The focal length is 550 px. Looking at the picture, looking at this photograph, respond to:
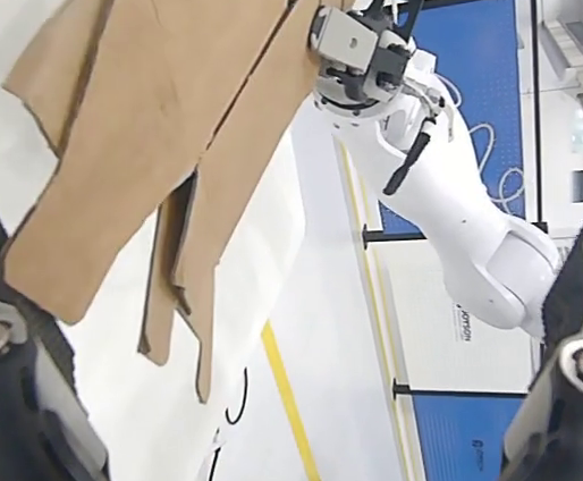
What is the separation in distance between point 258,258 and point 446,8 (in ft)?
8.650

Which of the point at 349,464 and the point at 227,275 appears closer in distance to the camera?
the point at 227,275

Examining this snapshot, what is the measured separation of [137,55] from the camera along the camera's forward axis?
0.113m

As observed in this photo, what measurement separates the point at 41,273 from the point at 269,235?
57.3cm

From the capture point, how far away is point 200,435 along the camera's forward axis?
50.3cm

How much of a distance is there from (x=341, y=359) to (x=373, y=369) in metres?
0.756

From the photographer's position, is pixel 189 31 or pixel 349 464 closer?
pixel 189 31

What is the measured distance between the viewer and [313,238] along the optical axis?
2.779 metres

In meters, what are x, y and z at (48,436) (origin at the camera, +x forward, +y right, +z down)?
(0.075, -0.032, 0.026)

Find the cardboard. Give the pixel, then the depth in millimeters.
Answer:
[175,65], 130 millimeters

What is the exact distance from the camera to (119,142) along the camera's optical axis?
0.390ft

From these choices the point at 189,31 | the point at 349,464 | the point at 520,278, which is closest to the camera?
the point at 189,31

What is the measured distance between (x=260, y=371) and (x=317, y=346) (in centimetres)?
65.4

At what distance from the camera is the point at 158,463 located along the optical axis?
43.8 centimetres

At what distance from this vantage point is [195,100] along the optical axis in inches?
5.80

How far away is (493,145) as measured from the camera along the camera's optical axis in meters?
3.067

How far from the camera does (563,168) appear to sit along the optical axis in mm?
5895

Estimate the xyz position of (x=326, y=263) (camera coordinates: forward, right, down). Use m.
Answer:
(2.931, 0.185, 0.121)
